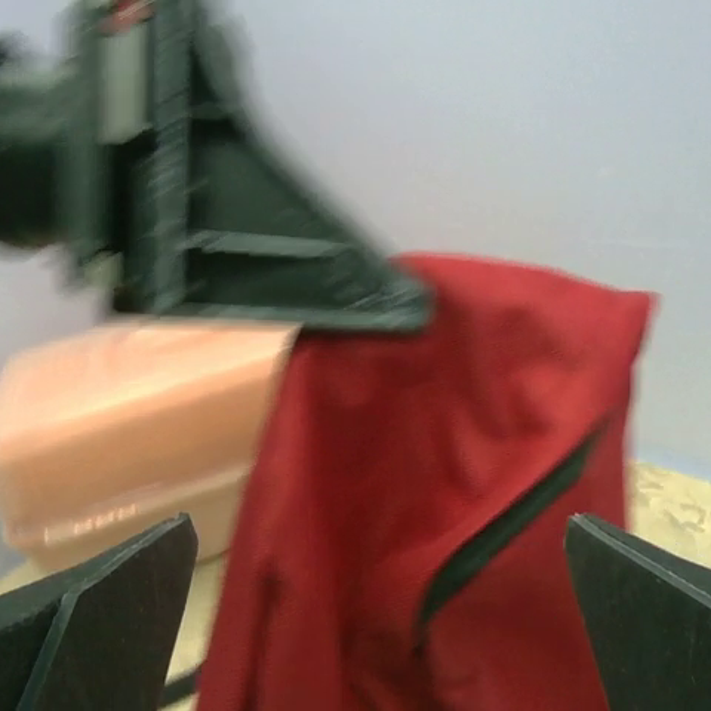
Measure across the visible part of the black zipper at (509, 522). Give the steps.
Physical size ≈ 8.0 cm
Edge pixels: (419, 613), (605, 428)
Size in the image = √((605 - 419)² + (613 - 428)²) = 262 px
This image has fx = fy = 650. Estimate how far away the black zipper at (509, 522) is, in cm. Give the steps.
Depth = focal length × physical size / size in the image = 650 × 8.0 / 262 = 19.8 cm
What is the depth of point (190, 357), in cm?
61.4
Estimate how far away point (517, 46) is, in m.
0.581
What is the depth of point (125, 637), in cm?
10.3
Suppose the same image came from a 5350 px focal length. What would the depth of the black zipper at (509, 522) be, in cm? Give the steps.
Depth = focal length × physical size / size in the image = 5350 × 8.0 / 262 = 163.4 cm
